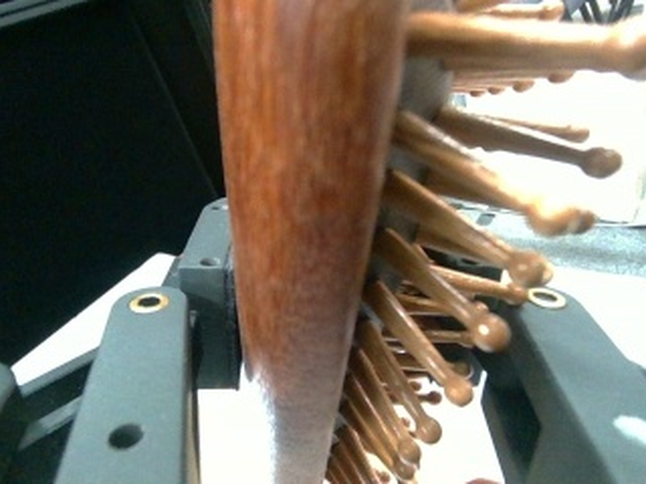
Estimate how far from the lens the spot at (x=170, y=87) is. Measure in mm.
It's about 1229 millimetres away.
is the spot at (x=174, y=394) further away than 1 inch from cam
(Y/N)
Y
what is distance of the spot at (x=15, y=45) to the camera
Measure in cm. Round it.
91 centimetres from the camera.
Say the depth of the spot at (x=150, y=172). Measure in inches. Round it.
Looks like 48 inches.
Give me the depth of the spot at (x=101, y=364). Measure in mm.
That's 61 millimetres.
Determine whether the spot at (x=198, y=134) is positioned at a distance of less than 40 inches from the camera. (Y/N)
N
